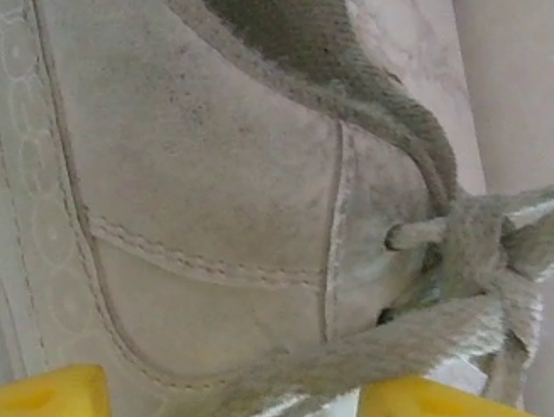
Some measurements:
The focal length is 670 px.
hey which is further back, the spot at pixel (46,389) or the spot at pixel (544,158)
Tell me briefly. It's the spot at pixel (544,158).
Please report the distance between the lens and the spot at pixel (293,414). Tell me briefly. It's roughly 9.4 cm from the lens.
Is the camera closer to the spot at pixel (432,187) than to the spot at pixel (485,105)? yes
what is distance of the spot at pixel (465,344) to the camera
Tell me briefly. Its depth is about 9.2 cm.
